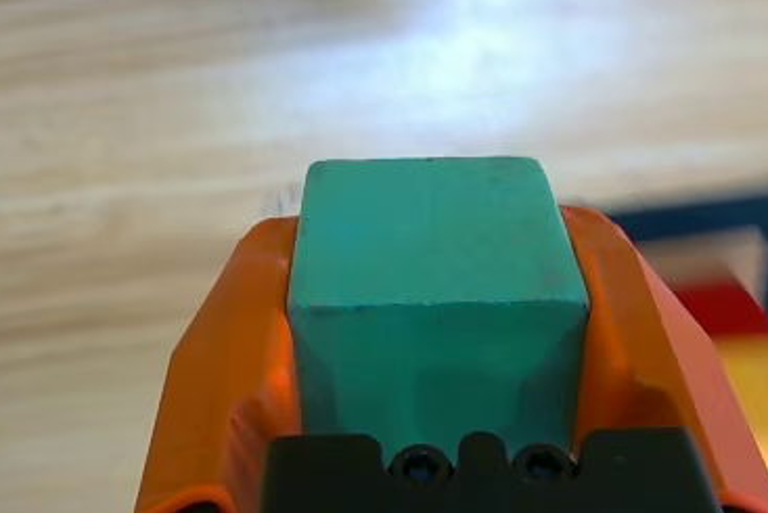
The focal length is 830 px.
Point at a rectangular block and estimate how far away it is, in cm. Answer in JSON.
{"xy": [440, 304], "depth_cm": 11.0}
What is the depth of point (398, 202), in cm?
12.6
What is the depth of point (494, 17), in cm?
23.8
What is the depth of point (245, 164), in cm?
25.5
